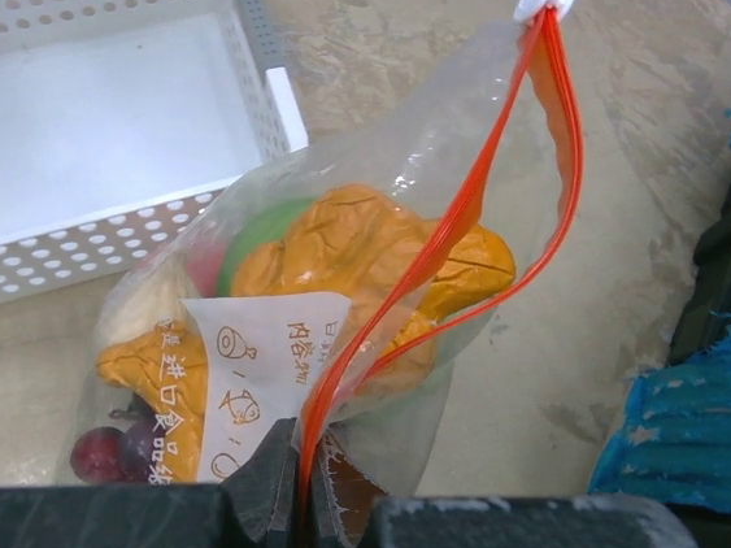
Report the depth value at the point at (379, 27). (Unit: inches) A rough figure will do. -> Close to 17in.
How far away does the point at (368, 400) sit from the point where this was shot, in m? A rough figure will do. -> 0.15m from the camera.
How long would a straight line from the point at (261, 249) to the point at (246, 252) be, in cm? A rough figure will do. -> ~1cm
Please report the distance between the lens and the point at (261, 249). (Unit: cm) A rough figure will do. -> I'd say 18cm.
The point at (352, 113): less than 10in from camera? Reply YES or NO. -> NO
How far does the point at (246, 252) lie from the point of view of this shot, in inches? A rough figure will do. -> It's roughly 7in from the lens.
